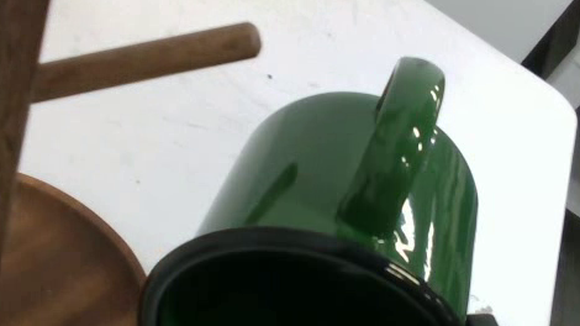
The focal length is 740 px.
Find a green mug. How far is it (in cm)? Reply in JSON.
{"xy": [319, 283], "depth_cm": 23.1}
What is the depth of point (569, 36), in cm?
126.4
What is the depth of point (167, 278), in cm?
17.7
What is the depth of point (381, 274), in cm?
16.2
